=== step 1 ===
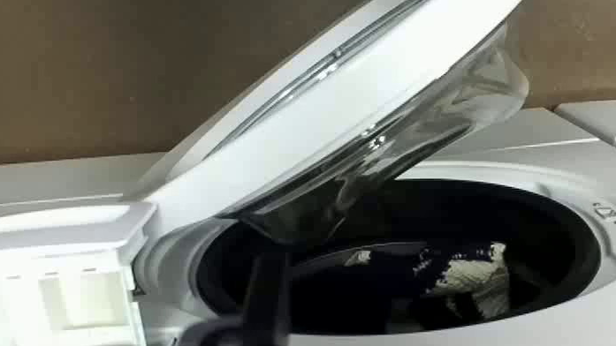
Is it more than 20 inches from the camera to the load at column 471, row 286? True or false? true
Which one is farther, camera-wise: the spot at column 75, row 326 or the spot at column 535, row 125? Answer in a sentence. Of the spot at column 75, row 326 and the spot at column 535, row 125, the one with the larger depth is the spot at column 535, row 125.
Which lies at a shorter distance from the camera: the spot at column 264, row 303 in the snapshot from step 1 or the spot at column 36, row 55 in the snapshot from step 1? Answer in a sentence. Of the spot at column 264, row 303 in the snapshot from step 1 and the spot at column 36, row 55 in the snapshot from step 1, the one in front from the camera's view is the spot at column 264, row 303 in the snapshot from step 1.
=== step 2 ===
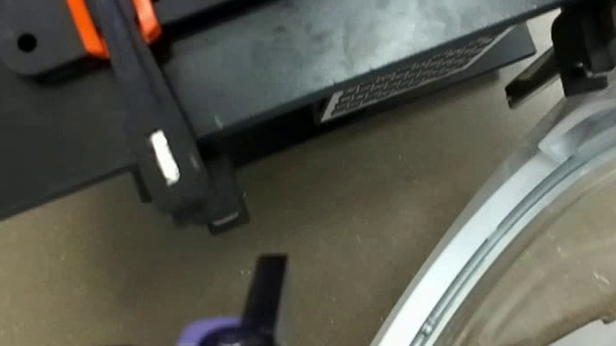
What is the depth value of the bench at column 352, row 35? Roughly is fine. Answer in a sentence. In this image, the depth of the bench at column 352, row 35 is roughly 10 inches.
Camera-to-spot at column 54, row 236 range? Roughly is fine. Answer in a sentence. The spot at column 54, row 236 lies at roughly 37 inches from the camera.
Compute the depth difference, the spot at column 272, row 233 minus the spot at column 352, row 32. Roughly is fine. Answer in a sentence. The additional distance from the camera to the spot at column 272, row 233, beyond the spot at column 352, row 32, is 27 inches.
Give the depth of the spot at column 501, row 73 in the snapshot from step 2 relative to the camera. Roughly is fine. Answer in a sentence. The z-distance from the camera to the spot at column 501, row 73 in the snapshot from step 2 is 38 inches.
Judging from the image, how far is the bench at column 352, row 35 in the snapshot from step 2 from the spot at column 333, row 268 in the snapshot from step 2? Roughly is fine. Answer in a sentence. Measured in 3D, the distance from the bench at column 352, row 35 in the snapshot from step 2 to the spot at column 333, row 268 in the snapshot from step 2 is 28 inches.
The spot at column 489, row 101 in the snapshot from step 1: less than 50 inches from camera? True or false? true
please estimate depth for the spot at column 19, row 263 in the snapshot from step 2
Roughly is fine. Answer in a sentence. The estimated depth of the spot at column 19, row 263 in the snapshot from step 2 from the camera is 37 inches.
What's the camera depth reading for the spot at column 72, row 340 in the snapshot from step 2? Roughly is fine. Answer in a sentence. The camera's distance to the spot at column 72, row 340 in the snapshot from step 2 comes out to 36 inches.
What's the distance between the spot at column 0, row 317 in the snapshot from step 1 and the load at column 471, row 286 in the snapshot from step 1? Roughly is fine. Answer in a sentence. A straight line from the spot at column 0, row 317 in the snapshot from step 1 to the load at column 471, row 286 in the snapshot from step 1 would be 22 inches long.
